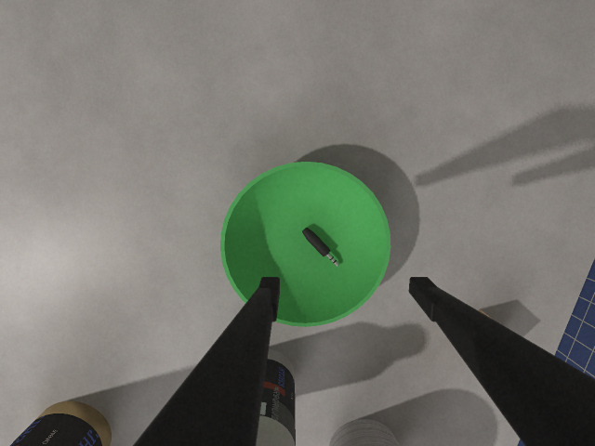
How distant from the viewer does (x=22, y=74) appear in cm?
25.0

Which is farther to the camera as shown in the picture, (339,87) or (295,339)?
(295,339)

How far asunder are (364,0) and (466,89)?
0.331 ft

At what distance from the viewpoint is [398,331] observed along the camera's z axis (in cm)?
29.5

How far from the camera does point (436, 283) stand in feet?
0.94

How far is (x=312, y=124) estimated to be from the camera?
0.854 feet

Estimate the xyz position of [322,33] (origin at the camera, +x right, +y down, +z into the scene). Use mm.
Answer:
(18, -140, 248)

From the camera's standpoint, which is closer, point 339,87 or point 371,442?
point 339,87

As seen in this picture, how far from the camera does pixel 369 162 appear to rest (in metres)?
0.27

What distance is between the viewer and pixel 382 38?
249mm

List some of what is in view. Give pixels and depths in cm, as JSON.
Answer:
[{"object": "bottle", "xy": [277, 403], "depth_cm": 23.5}, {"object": "bowl", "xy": [288, 255], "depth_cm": 27.6}, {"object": "plug", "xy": [319, 244], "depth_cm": 26.4}]

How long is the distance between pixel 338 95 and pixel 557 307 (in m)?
0.26

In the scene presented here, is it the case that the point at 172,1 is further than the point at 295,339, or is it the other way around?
the point at 295,339

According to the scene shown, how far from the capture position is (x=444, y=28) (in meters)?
0.25

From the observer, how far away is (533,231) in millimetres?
279

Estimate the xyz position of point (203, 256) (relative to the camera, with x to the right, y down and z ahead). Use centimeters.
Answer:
(-7.8, 2.8, 27.9)

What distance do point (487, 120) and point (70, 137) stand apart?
32.4cm

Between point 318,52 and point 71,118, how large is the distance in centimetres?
19.5
